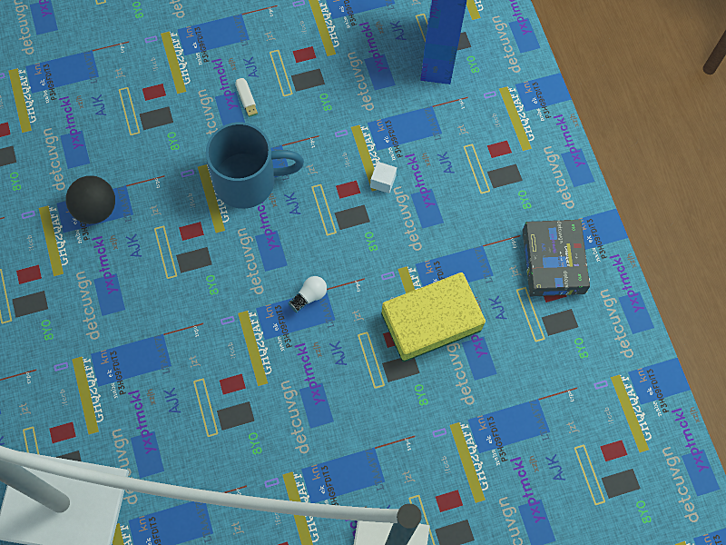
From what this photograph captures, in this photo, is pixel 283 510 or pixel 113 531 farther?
pixel 113 531

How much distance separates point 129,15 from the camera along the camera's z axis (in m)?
1.403

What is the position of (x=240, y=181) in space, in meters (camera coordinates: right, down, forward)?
(-0.138, -0.103, 1.242)

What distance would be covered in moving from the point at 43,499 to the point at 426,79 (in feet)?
2.222

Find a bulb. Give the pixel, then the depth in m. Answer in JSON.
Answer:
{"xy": [309, 292], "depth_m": 1.256}

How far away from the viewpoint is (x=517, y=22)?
1414 millimetres

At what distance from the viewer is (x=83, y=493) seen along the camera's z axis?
1.182 m

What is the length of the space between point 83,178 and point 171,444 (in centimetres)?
32.5

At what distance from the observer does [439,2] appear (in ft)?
3.989

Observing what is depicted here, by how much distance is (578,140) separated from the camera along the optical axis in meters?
1.358

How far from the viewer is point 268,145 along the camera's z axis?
1.257 metres

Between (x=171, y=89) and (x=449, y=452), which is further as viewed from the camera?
(x=171, y=89)

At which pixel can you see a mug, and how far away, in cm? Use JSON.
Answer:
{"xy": [243, 160], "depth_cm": 133.3}

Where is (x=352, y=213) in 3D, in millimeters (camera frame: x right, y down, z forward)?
(-13, -72, 1317)

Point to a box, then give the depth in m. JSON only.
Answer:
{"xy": [555, 258], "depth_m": 1.274}

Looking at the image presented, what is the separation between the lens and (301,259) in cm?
129.6

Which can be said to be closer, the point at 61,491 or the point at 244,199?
the point at 61,491

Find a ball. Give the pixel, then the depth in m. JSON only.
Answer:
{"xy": [90, 200], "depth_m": 1.256}

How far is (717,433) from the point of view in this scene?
2.140 metres

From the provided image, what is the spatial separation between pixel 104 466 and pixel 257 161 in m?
0.404

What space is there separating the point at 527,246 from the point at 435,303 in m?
0.136
